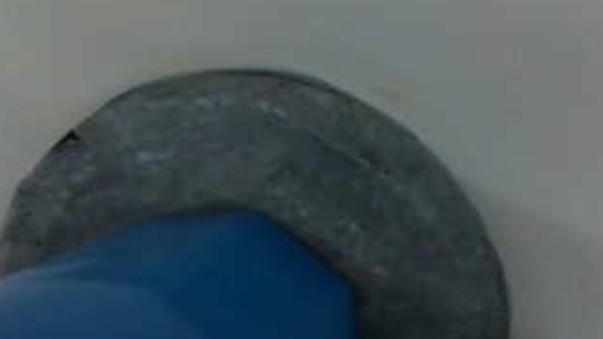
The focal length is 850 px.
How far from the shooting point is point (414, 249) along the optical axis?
0.126m

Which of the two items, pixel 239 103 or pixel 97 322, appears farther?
pixel 239 103

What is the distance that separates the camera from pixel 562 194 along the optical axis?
0.124 metres

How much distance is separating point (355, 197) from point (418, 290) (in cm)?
1.7

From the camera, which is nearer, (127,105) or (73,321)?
(73,321)

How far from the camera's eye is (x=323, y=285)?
0.125m

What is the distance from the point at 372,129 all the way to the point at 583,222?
0.112ft

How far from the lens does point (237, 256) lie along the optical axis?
11.8cm

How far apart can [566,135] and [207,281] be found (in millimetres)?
55

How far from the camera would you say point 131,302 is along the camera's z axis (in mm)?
107

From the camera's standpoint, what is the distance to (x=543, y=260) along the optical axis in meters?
0.127

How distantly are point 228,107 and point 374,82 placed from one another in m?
0.022

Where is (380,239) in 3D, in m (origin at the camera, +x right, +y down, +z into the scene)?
(0.012, 0.010, 0.126)

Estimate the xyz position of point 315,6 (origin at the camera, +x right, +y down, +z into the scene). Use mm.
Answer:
(2, -23, 122)

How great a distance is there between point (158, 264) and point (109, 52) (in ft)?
0.113

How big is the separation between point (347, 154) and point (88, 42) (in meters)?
0.042

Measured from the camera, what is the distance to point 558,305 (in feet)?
0.422

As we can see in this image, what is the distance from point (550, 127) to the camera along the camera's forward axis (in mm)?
122

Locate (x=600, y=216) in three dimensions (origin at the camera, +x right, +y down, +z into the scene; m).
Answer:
(0.044, 0.007, 0.124)

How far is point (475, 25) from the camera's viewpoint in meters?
0.120

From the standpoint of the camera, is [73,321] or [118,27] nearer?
[73,321]
